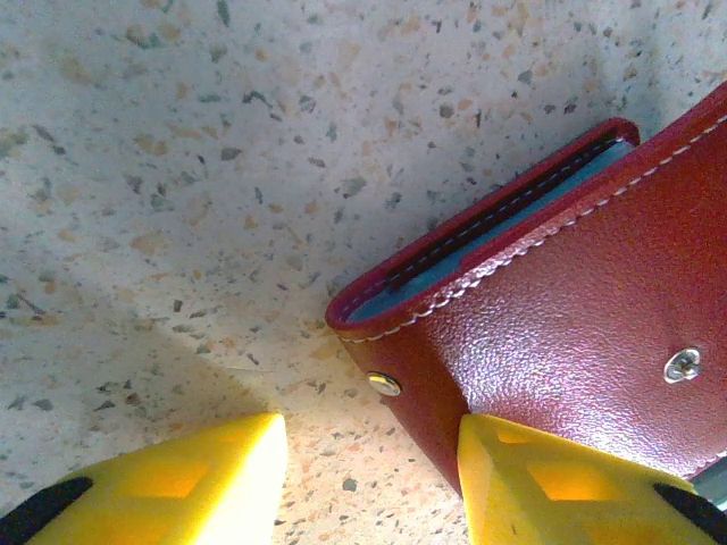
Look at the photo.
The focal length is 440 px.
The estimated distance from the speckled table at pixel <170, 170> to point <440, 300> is 4.6 cm.
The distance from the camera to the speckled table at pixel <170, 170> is 6.5 cm.
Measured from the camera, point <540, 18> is 7.5 cm away.
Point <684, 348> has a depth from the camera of 9.7 cm.
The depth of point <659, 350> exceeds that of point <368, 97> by 2.5 cm.
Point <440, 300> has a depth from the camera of 7.2 cm.
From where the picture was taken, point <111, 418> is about 7.7 cm away.
